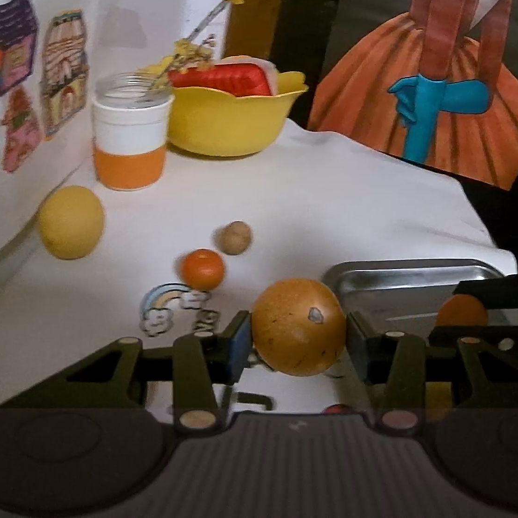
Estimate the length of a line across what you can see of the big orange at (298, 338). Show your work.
Actual size ≈ 4.6 cm
Endpoints: (298, 278), (298, 376)
Apparent size = 376 - 278 = 98 px
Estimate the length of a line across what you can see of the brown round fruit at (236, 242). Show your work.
Actual size ≈ 2.7 cm
Endpoints: (227, 224), (242, 254)
Apparent size = √((242 - 227)² + (254 - 224)²) = 34 px
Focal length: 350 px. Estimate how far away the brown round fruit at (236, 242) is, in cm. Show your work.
Distance = focal length · actual size / apparent size = 350 · 2.7 / 34 = 27.8 cm
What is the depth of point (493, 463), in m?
0.040
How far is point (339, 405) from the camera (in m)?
0.199
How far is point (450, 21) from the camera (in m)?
0.614
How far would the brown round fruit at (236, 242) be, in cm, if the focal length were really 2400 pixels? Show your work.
Distance = focal length · actual size / apparent size = 2400 · 2.7 / 34 = 190.6 cm
